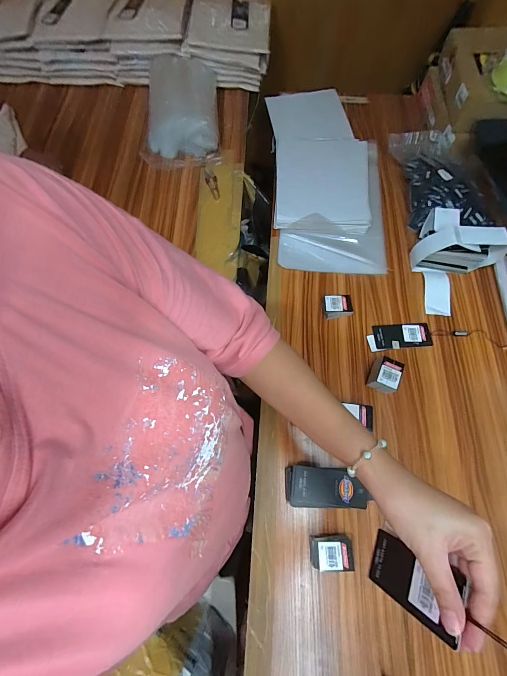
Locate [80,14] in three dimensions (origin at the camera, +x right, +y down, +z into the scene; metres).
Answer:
(-0.461, -0.859, 0.822)

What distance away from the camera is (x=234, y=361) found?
0.356 meters

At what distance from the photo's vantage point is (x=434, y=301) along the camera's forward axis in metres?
0.628

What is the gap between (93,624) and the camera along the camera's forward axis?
19.5 centimetres

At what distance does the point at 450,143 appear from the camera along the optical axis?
0.751 metres

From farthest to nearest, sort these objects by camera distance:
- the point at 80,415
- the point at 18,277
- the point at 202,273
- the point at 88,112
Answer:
the point at 88,112 → the point at 202,273 → the point at 80,415 → the point at 18,277

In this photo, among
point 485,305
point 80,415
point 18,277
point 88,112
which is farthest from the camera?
point 88,112

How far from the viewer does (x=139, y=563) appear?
22.2 cm

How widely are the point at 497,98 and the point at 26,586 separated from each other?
1052 mm

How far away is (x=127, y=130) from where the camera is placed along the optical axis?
98.3 cm

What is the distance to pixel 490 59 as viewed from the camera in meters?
0.710

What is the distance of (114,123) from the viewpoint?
3.208 ft

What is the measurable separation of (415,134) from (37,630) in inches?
39.57

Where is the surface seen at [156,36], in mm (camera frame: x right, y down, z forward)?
(-252, -783, 803)

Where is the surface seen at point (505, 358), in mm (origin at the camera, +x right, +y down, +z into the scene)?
(478, 39, 587)

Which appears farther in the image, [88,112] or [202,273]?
[88,112]

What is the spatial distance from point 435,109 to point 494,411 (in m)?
0.769

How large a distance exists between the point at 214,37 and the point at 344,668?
52.02 inches

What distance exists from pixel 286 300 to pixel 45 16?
3.322ft

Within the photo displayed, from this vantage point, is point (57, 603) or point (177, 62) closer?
point (57, 603)

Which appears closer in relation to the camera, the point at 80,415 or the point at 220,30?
the point at 80,415

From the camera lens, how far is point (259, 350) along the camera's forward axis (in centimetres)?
34.9

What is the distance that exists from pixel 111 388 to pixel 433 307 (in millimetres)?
630
